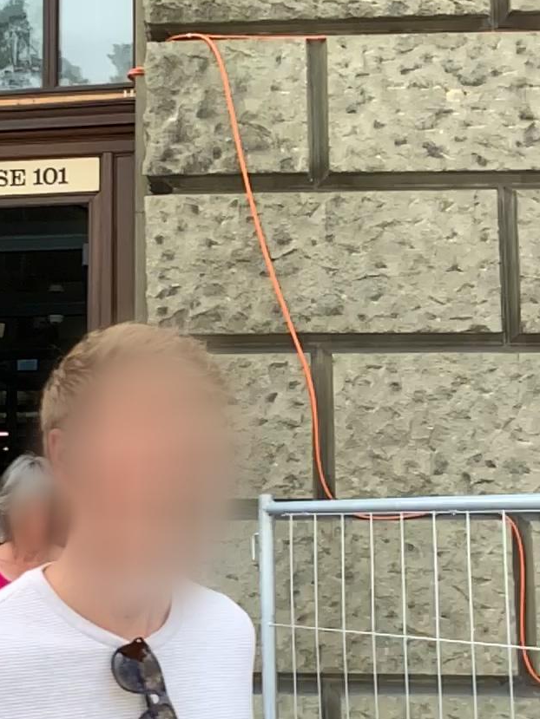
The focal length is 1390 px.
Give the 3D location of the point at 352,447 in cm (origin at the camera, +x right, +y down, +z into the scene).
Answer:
(24, 26, 418)

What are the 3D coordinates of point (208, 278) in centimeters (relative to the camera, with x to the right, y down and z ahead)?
(-19, -25, 425)

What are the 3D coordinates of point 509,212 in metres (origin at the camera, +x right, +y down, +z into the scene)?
(0.73, -0.45, 4.33)

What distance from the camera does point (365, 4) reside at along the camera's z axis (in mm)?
4411

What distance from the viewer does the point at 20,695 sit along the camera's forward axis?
150cm

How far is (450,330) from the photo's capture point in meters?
4.26

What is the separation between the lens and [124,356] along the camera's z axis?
61.9 inches

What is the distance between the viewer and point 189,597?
1.69 m

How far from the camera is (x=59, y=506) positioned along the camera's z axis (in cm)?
159

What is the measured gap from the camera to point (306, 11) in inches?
173

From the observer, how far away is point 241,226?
168 inches

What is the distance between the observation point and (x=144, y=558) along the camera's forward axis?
5.19ft
